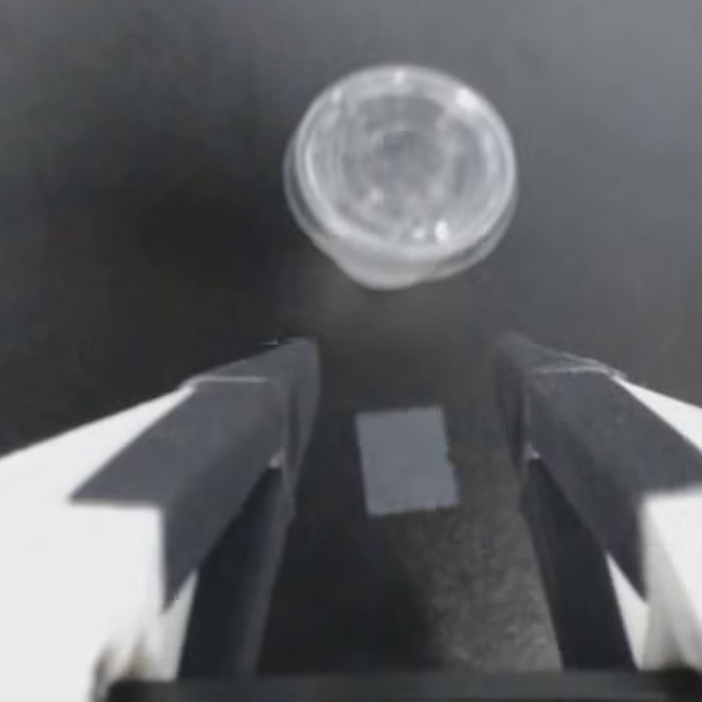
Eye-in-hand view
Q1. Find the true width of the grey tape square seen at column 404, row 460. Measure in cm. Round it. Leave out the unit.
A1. 2

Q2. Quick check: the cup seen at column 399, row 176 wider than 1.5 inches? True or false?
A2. True.

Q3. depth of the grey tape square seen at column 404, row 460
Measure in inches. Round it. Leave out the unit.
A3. 8

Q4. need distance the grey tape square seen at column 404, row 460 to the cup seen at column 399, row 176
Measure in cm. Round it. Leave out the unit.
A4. 6

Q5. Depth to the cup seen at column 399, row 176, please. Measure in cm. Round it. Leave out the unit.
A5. 22

